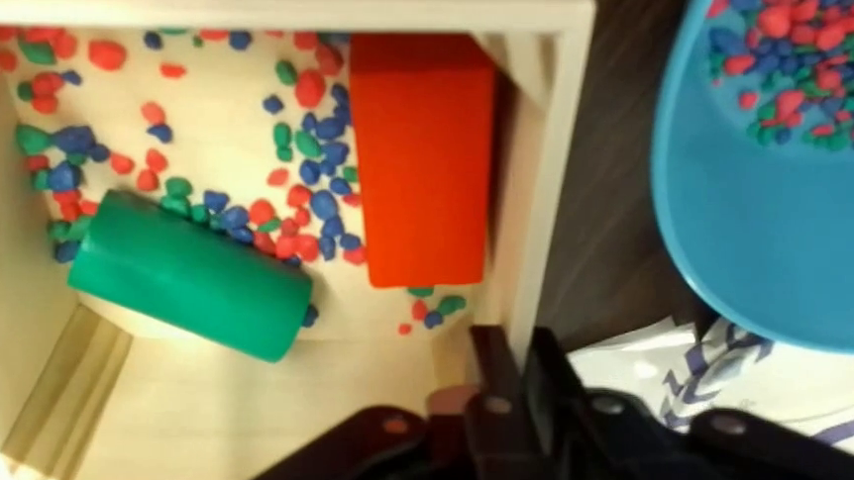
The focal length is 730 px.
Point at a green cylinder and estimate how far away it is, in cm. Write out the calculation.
Pixel: (157, 264)
Edges: (85, 234), (303, 317)
Size in the image = sqrt((303 - 85)**2 + (317 - 234)**2) = 233 px
Real size ~ 6.3 cm
Depth = focal length * real size / size in the image = 730 * 6.3 / 233 = 19.7 cm
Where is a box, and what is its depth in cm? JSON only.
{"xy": [117, 411], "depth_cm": 21.1}
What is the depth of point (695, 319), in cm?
28.7
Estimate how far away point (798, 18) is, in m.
0.198
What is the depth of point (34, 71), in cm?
17.8
